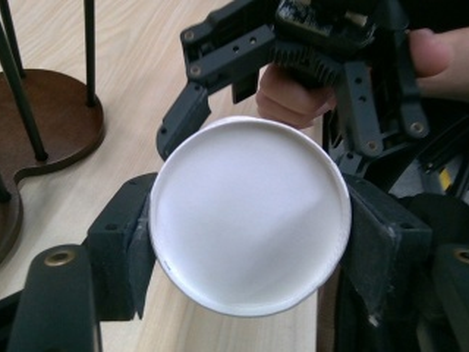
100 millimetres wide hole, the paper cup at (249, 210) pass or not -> Yes.
